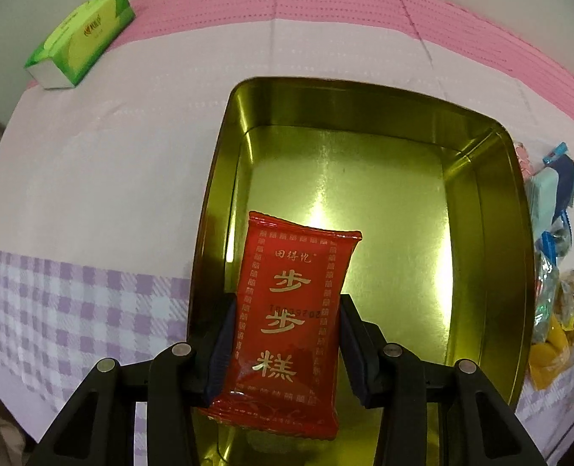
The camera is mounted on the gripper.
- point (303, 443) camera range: 12.4 cm
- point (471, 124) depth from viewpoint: 12.3 cm
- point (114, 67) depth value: 19.1 cm
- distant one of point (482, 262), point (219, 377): point (482, 262)
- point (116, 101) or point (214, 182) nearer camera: point (214, 182)
